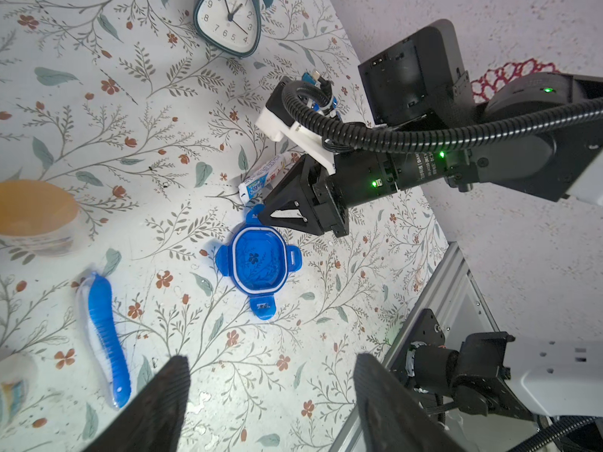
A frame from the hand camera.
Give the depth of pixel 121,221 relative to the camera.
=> 23.2 cm.
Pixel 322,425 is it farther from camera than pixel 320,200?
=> Yes.
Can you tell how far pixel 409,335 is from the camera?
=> 45.3 cm.
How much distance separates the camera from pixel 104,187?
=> 22.9 cm.
